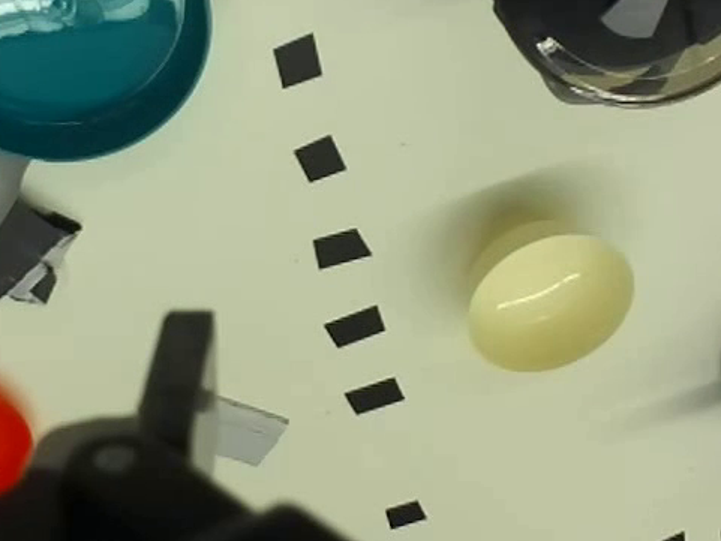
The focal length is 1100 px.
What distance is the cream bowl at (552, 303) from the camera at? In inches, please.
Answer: Around 21 inches.
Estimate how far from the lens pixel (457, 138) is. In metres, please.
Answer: Around 0.49 metres.
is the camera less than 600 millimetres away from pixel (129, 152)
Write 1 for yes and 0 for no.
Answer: 1
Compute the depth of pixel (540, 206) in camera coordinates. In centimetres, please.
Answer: Around 53 centimetres.
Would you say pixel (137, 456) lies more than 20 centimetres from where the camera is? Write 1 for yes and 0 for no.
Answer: 0
